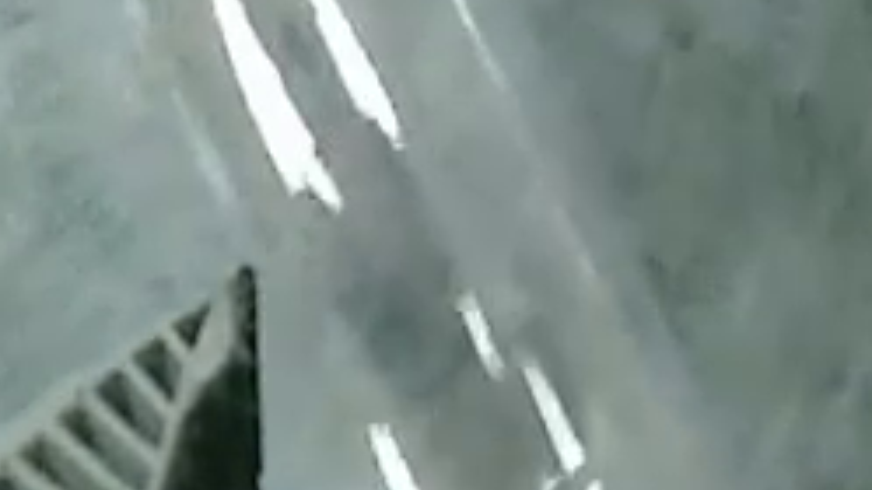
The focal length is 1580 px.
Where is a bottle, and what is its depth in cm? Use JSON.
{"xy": [358, 106], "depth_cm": 16.7}
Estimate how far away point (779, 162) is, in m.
0.17
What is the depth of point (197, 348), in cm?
12.1
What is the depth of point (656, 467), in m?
0.17
